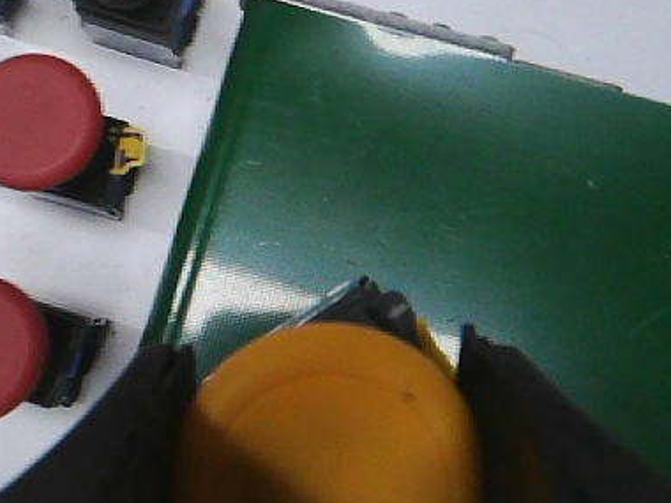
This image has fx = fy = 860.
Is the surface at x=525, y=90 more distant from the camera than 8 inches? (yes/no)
Yes
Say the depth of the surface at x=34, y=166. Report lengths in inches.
9.1 inches
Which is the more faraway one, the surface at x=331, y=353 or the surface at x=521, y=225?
The surface at x=521, y=225
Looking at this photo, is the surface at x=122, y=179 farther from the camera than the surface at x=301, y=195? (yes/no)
Yes
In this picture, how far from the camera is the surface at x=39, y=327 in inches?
9.0 inches
